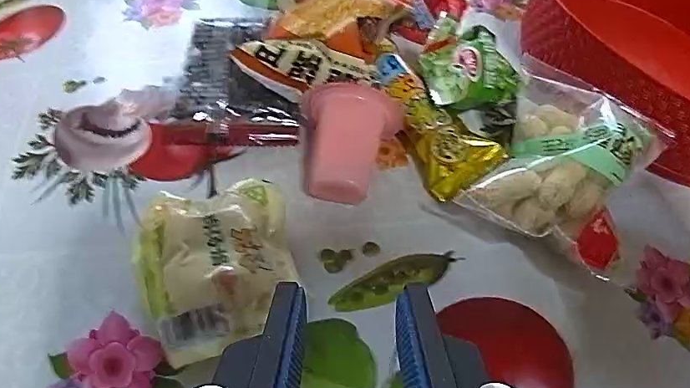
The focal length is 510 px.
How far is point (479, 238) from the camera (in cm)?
22.1
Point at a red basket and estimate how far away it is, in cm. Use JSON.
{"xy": [611, 17], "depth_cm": 36.5}
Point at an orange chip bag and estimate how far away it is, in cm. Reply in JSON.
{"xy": [328, 6], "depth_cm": 22.0}
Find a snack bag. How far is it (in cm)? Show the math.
Position in the image: (212, 262)
Endpoints: (140, 286), (292, 258)
Size in the image = √((292 − 140)² + (286 − 258)²) = 155 px
Real size ≈ 5.8 cm
Depth = focal length × real size / size in the image = 510 × 5.8 / 155 = 19.1 cm
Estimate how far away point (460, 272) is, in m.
0.208
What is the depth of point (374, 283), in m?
0.202
